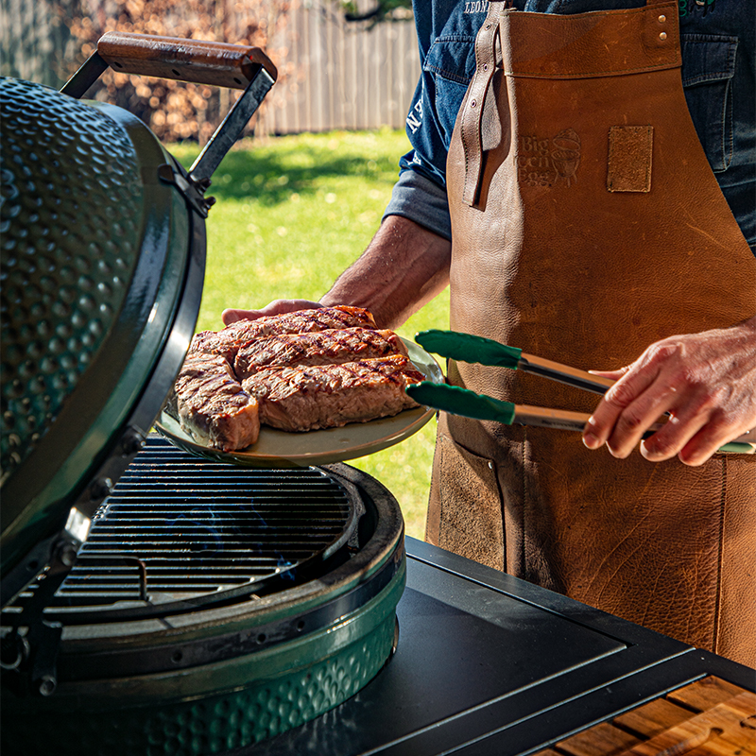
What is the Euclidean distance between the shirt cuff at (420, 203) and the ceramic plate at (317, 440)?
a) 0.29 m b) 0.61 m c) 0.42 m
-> c
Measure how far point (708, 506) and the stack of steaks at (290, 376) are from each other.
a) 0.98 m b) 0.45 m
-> b
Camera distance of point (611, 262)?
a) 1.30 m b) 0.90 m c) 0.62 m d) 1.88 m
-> a
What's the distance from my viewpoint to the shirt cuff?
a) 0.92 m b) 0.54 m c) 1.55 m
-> c
